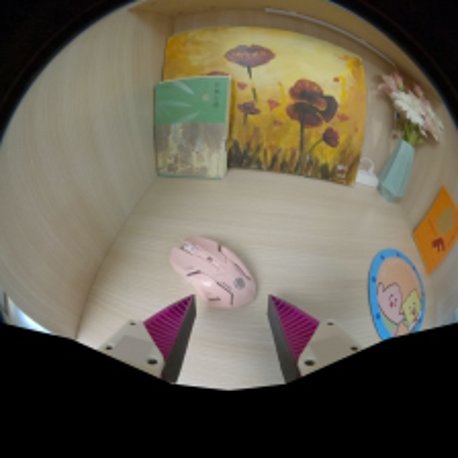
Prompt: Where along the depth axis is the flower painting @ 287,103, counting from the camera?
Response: I'd say 30.0 cm.

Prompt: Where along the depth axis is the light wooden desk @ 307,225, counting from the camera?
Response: I'd say 29.6 cm.

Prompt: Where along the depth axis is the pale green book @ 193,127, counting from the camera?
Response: I'd say 32.7 cm.

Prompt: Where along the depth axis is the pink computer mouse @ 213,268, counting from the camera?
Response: I'd say 19.8 cm.

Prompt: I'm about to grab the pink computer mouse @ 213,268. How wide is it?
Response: Close to 6.3 cm.

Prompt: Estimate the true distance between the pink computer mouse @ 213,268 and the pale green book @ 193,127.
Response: Around 29.3 cm, point to point.

